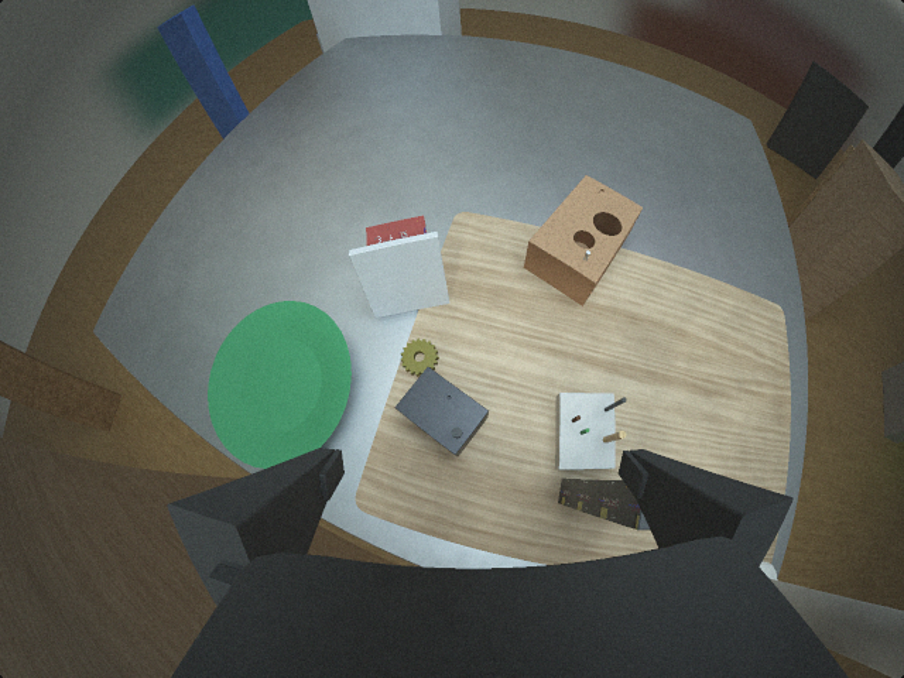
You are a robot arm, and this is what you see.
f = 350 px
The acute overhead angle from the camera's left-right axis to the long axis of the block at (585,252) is 51 deg.
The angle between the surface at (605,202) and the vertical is 90 deg.
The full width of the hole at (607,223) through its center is 1.5 inches.
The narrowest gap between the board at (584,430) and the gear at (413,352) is 5.4 inches.
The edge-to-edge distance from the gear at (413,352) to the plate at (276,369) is 2.2 inches.
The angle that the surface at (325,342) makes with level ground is 25 deg.
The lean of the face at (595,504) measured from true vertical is 0 deg.
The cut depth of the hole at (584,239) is 0.9 inches.
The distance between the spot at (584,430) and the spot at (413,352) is 8.0 inches.
